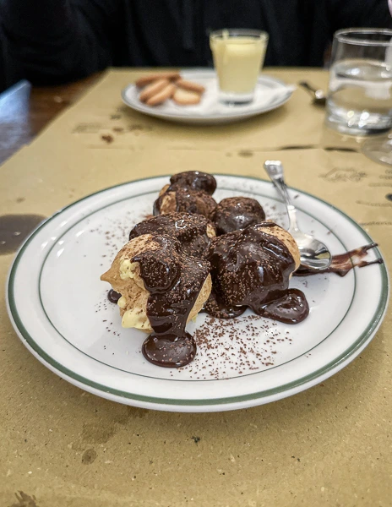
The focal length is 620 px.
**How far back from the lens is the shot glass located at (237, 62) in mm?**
616 mm

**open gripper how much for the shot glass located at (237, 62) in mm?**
49 mm

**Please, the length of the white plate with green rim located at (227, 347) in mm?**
194 mm

